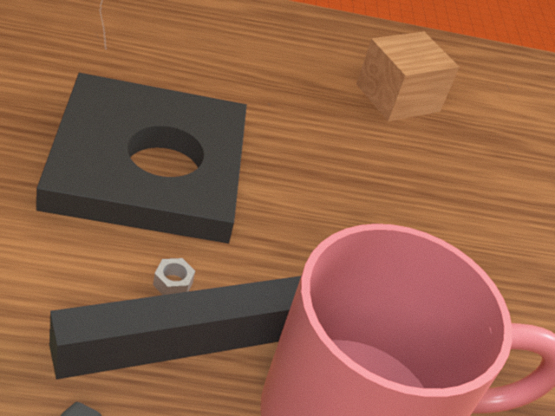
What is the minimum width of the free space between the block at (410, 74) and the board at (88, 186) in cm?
Approx. 9.0 centimetres.
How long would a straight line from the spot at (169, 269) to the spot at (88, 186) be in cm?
Approx. 5.6 centimetres.
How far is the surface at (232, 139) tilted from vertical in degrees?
Approx. 90 deg.
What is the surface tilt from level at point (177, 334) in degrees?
Approx. 90 deg.
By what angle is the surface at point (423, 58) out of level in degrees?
Approx. 0 deg.
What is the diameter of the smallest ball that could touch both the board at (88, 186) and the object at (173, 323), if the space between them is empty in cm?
Approx. 4.3 centimetres.
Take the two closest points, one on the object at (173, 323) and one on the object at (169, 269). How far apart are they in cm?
Approx. 1.5 centimetres.
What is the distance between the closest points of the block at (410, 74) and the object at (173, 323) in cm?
Approx. 15.0 centimetres.
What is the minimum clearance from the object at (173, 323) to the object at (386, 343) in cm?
Approx. 0.3 centimetres.
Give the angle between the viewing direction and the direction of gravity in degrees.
Approx. 47 deg.
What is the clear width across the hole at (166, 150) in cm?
Approx. 3.9 centimetres.
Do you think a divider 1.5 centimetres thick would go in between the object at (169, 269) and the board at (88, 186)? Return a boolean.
True
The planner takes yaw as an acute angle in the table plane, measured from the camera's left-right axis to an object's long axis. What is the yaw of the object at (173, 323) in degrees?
Approx. 20 deg.
